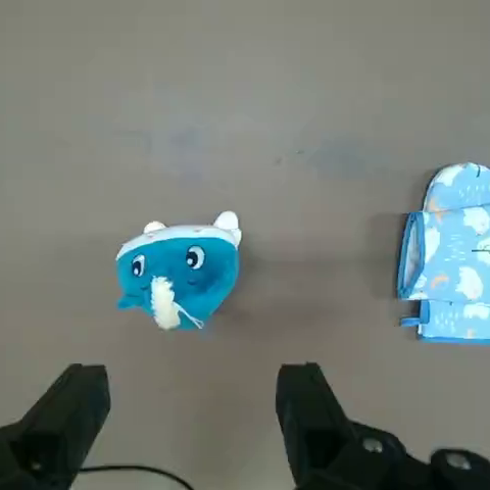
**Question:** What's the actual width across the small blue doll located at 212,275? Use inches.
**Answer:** Best guess: 5.2 inches.

